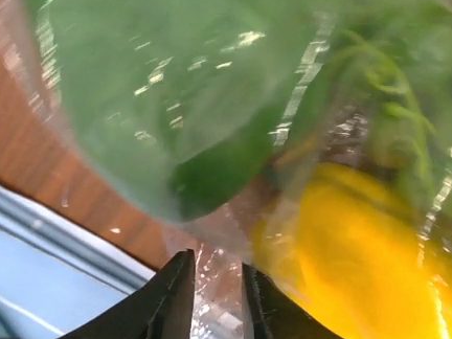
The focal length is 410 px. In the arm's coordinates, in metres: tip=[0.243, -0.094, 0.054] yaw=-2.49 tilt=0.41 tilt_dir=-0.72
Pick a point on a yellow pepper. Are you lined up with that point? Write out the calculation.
Yellow pepper: pixel (351, 258)
Going straight down, the gripper lands at: (227, 217)
Gap right in the image ≈ 0.047 m
Gap up in the image ≈ 0.003 m
Image right, in the arm's axes = (cos(yaw), sin(yaw)) = (cos(-2.49), sin(-2.49)) = (-0.795, -0.606)
Image up, in the arm's axes = (-sin(yaw), cos(yaw)) = (0.606, -0.795)
Move = gap right × image right + gap up × image up = 0.047 × (-0.795, -0.606) + 0.003 × (0.606, -0.795) = (-0.036, -0.031) m
Target = tip + move = (0.243, -0.094) + (-0.036, -0.031) = (0.207, -0.125) m
Length of the move = √((-0.036)² + (-0.031)²) = 0.048 m
Lined up (within 0.02 m)? 0.048 ≥ 0.02, so no
